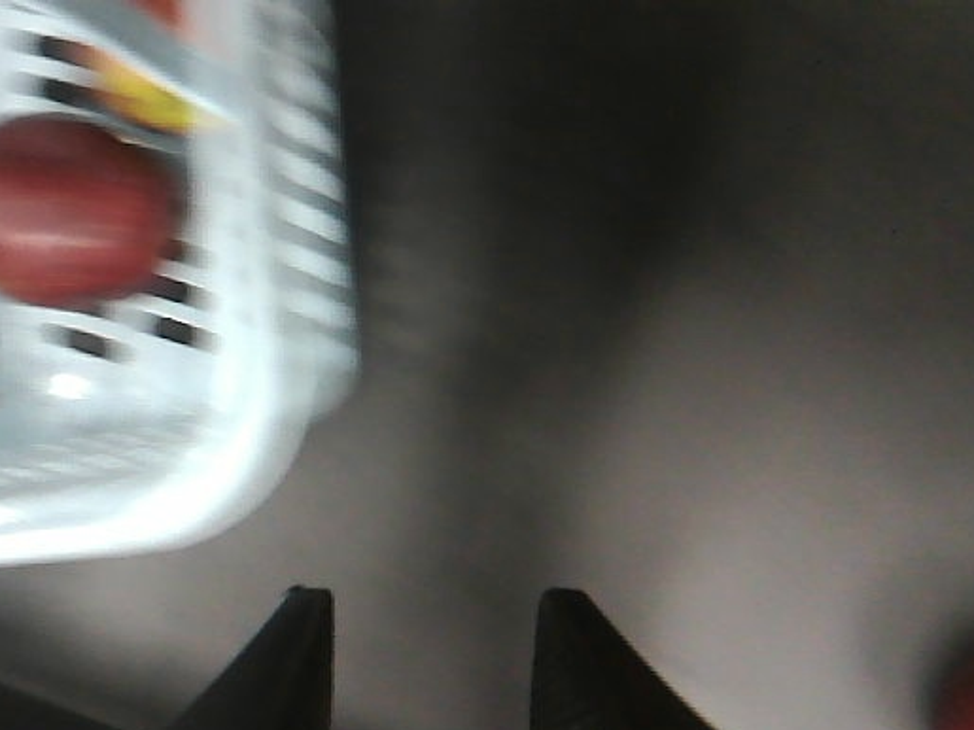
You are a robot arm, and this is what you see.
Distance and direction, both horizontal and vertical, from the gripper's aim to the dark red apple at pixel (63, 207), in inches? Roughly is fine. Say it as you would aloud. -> five inches left, then one inch up
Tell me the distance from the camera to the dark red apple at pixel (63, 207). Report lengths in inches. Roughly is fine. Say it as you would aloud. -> thirteen inches
